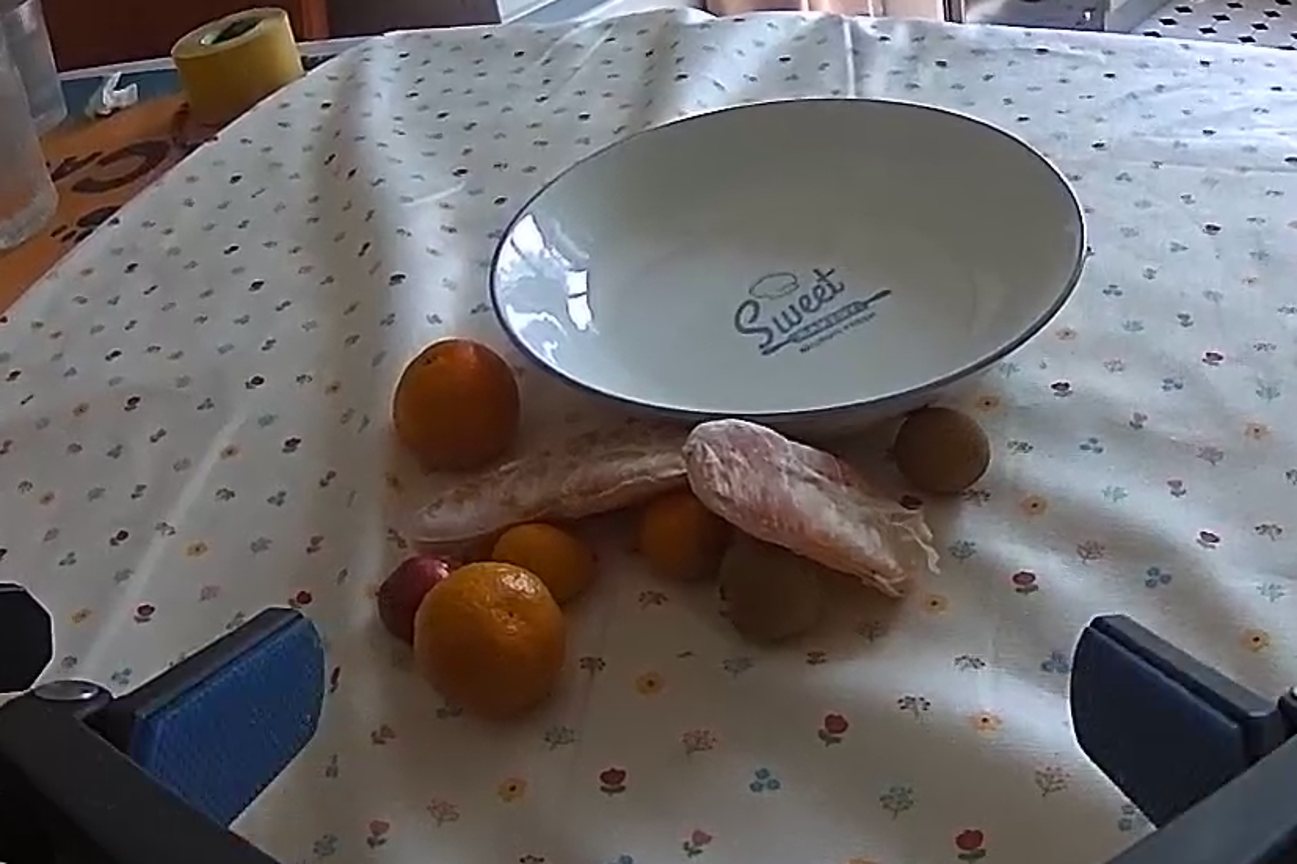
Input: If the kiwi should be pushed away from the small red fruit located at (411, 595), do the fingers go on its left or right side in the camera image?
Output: Left.
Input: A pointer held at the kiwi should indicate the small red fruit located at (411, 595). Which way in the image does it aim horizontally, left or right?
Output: Left.
